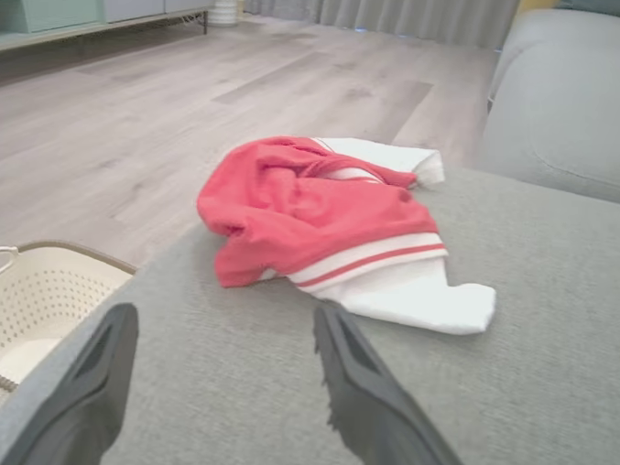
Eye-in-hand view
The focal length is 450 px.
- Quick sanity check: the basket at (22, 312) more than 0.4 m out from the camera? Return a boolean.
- true
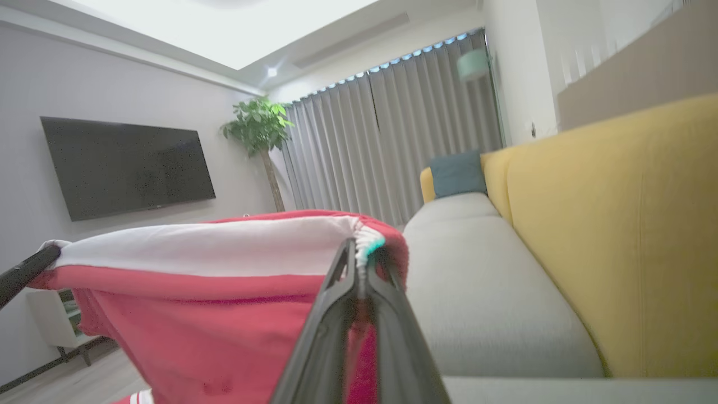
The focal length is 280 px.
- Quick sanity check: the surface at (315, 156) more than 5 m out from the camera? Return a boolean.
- false
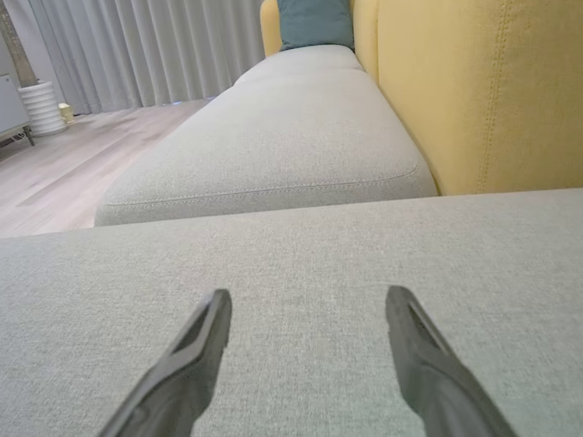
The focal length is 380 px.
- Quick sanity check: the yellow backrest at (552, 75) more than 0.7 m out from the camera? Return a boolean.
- false
